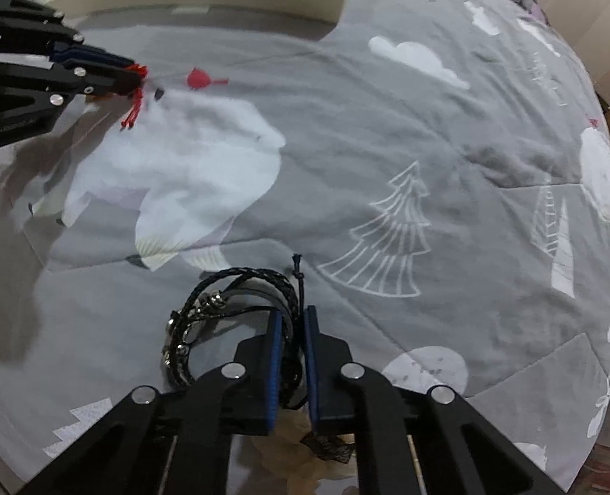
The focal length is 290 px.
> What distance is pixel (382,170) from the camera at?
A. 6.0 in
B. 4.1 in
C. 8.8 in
A
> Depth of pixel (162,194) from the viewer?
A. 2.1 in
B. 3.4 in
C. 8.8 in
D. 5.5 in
D
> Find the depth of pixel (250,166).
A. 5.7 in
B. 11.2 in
A
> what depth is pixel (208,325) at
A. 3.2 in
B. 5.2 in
B
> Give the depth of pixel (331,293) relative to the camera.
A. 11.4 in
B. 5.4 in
B
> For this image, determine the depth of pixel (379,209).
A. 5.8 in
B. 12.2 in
A
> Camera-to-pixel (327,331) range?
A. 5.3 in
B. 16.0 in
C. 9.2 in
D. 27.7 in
A
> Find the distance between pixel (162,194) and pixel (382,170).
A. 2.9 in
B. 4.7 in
B
